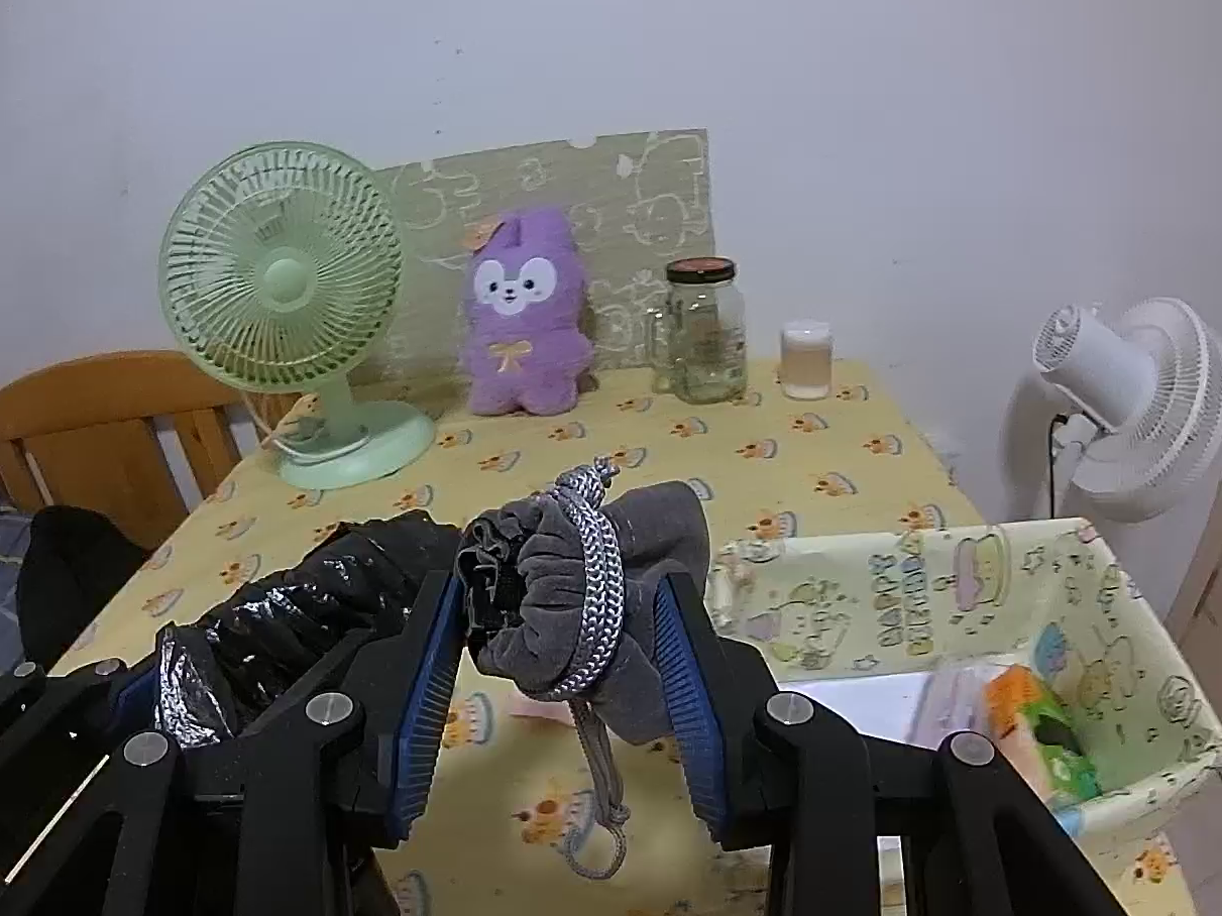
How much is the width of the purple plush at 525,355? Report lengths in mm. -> 121 millimeters
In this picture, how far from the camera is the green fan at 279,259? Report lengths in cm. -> 44.1 centimeters
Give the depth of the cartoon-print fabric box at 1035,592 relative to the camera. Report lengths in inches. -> 9.2 inches
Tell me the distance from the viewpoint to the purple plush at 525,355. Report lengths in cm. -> 63.7 centimeters
